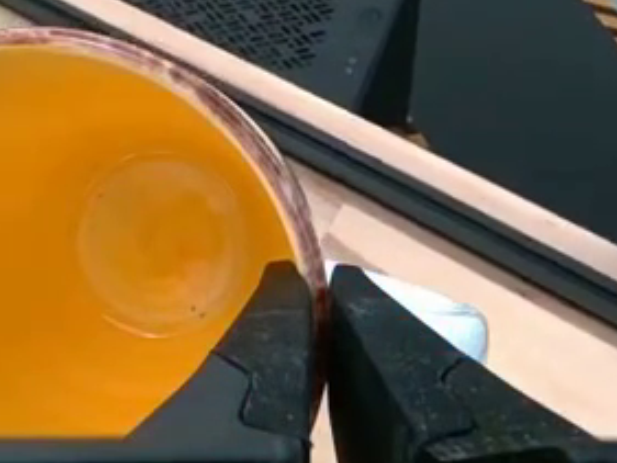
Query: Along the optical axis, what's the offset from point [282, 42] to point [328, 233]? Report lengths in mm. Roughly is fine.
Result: -354
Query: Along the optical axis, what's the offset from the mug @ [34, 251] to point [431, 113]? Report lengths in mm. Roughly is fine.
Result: 1202
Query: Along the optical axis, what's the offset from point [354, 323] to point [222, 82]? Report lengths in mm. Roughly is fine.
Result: 370
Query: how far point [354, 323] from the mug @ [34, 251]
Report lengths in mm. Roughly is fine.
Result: 85
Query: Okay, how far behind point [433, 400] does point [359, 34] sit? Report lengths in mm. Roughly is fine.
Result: 714
